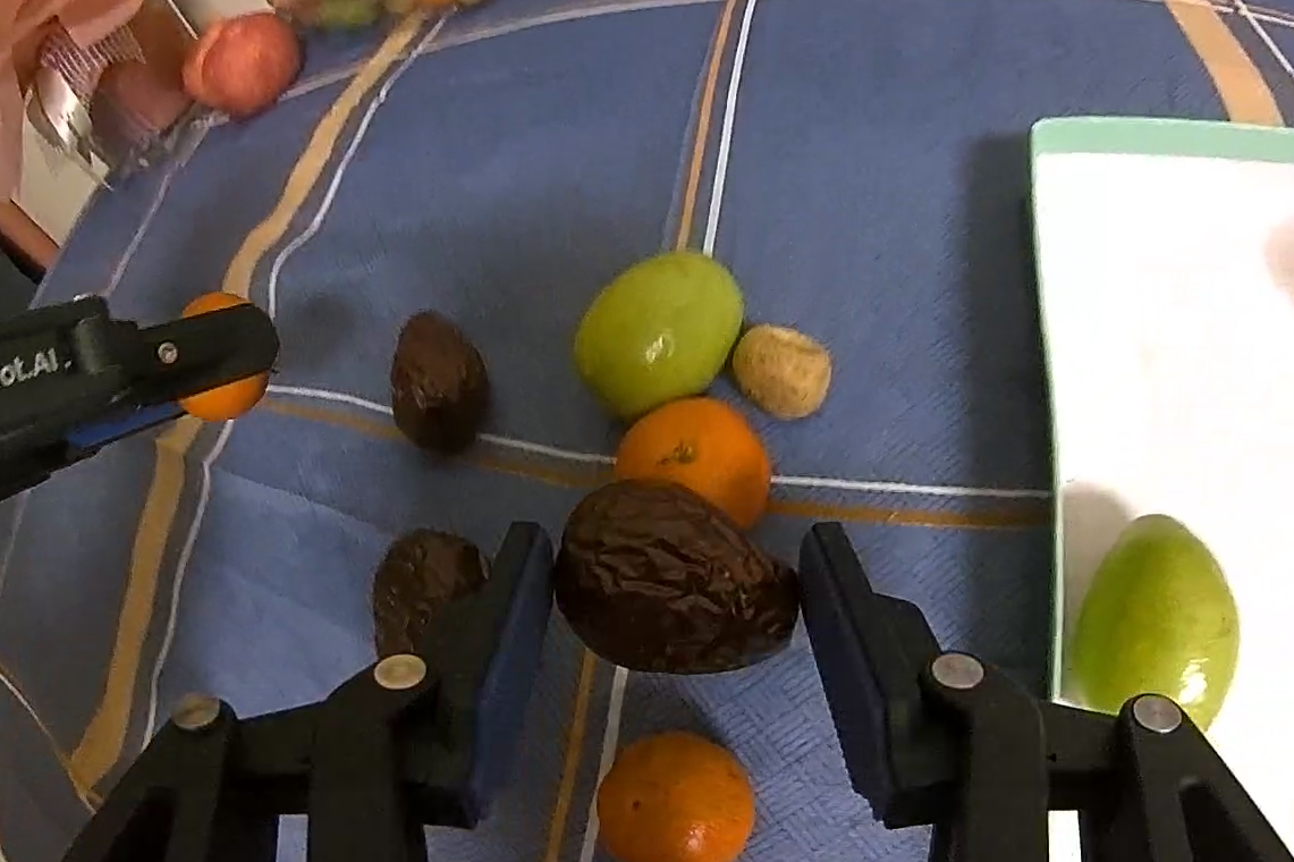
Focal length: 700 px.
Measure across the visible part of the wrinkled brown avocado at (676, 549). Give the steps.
Real span ≈ 3.1 cm
Opposite edges: (676, 484), (676, 672)
Apparent span = 672 - 484 = 188 px
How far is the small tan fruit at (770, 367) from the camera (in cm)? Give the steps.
Real span ≈ 2.6 cm
Opposite edges: (733, 353), (827, 390)
Apparent span = √((827 - 733)² + (390 - 353)²) = 101 px
Depth = focal length × real span / apparent span = 700 × 2.6 / 101 = 18.0 cm
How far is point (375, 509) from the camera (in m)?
0.21
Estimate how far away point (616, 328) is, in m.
0.18
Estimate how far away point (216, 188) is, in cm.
37.0
